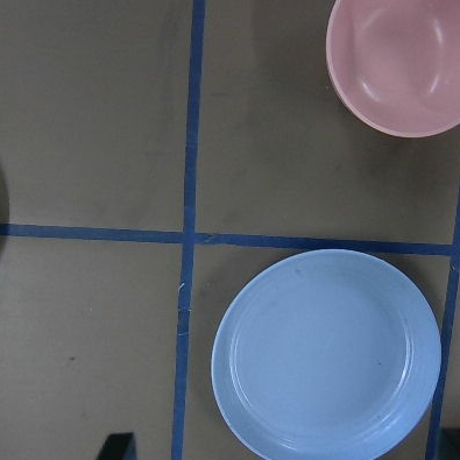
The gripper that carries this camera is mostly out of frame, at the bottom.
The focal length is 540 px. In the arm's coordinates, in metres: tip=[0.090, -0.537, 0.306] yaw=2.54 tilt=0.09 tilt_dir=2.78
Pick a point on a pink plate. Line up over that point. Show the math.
Pink plate: at (416, 40)
Going straight down, the gripper lands at: (227, 287)
Gap right in the image ≈ 0.157 m
Gap up in the image ≈ 0.202 m
Image right, in the arm's axes = (cos(yaw), sin(yaw)) = (cos(2.54), sin(2.54)) = (-0.824, 0.566)
Image up, in the arm's axes = (-sin(yaw), cos(yaw)) = (-0.566, -0.824)
Move = gap right * image right + gap up * image up = 0.157 * (-0.824, 0.566) + 0.202 * (-0.566, -0.824) = (-0.244, -0.078) m
New position = tip + move = (0.090, -0.537) + (-0.244, -0.078) = (-0.154, -0.615) m
Length of the move = sqrt((-0.244)^2 + (-0.078)^2) = 0.256 m
Already lined up (within 0.02 m)? 0.256 >= 0.02, so no
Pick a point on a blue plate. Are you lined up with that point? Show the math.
Blue plate: at (327, 346)
Going straight down, the gripper lands at: (227, 287)
Gap right in the image ≈ 0.088 m
Gap up in the image ≈ -0.056 m
Image right, in the arm's axes = (cos(yaw), sin(yaw)) = (cos(2.54), sin(2.54)) = (-0.824, 0.566)
Image up, in the arm's axes = (-sin(yaw), cos(yaw)) = (-0.566, -0.824)
Move = gap right * image right + gap up * image up = 0.088 * (-0.824, 0.566) + (-0.056) * (-0.566, -0.824) = (-0.041, 0.096) m
New position = tip + move = (0.090, -0.537) + (-0.041, 0.096) = (0.049, -0.441) m
Length of the move = sqrt((-0.041)^2 + 0.096^2) = 0.104 m
Lined up (within 0.02 m)? 0.104 >= 0.02, so no
